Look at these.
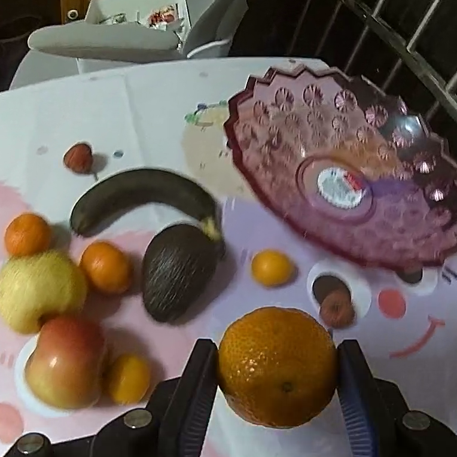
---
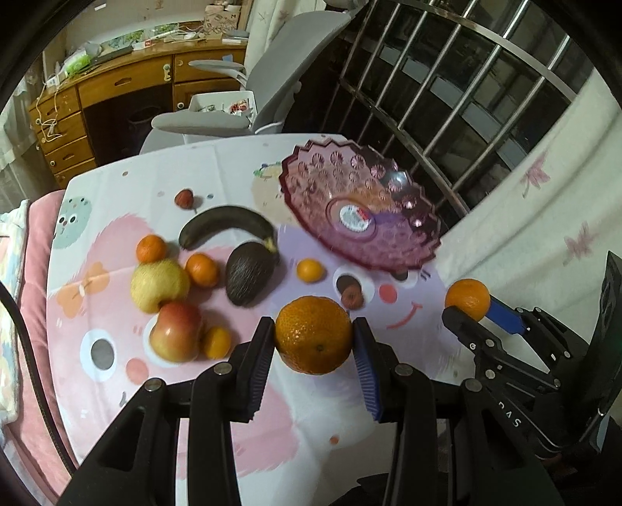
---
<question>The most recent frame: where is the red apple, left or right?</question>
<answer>Left</answer>
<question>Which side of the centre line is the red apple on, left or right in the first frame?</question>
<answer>Left</answer>
